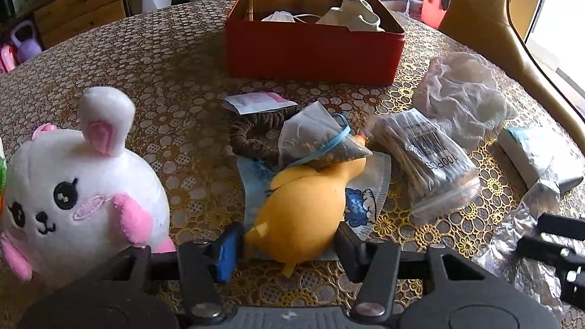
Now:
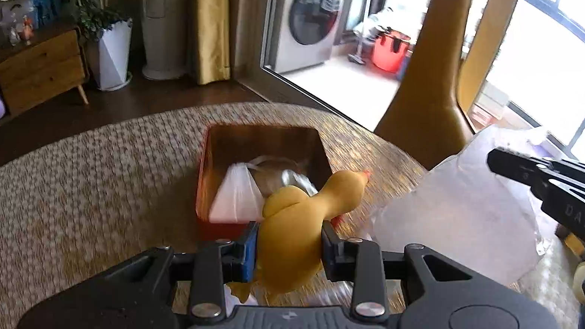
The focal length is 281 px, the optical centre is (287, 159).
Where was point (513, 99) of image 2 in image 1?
[562, 66]
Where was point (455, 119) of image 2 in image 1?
[511, 38]
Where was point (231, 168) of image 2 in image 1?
[272, 13]
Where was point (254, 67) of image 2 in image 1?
hidden
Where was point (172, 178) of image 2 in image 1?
[205, 33]
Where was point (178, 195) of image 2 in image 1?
[209, 43]
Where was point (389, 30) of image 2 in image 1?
out of view
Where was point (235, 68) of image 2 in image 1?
hidden
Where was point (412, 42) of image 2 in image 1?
hidden
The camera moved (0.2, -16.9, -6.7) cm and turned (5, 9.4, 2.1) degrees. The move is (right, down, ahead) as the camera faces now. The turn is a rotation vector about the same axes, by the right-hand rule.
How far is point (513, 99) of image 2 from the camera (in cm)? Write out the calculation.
In image 1: (562, 66)
Lens distortion: too large to triangulate
Depth by eye ~ 176.1 cm
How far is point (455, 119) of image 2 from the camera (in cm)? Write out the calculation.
In image 1: (511, 38)
Lens distortion: too large to triangulate
Depth by eye ~ 66.5 cm
